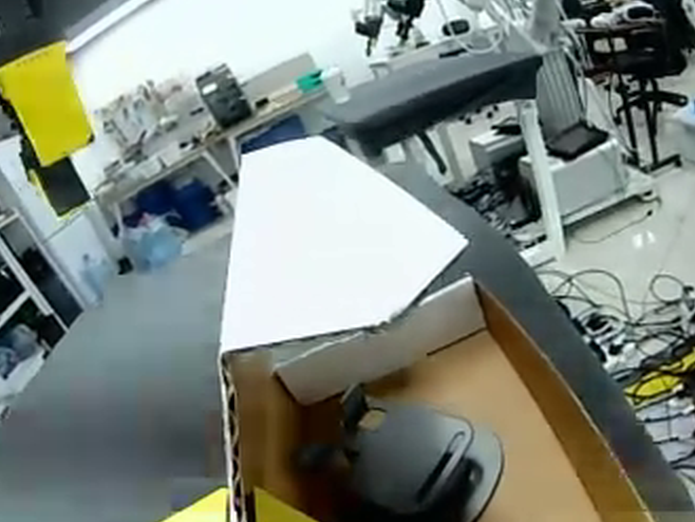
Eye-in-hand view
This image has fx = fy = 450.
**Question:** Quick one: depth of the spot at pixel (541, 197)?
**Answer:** 1559 millimetres.

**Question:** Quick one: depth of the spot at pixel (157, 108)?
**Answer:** 4540 millimetres.

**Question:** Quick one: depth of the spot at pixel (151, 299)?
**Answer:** 633 millimetres.

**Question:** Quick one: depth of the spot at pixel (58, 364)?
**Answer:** 571 millimetres.

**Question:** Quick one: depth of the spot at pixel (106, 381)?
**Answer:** 440 millimetres.

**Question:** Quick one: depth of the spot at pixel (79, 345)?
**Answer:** 600 millimetres.

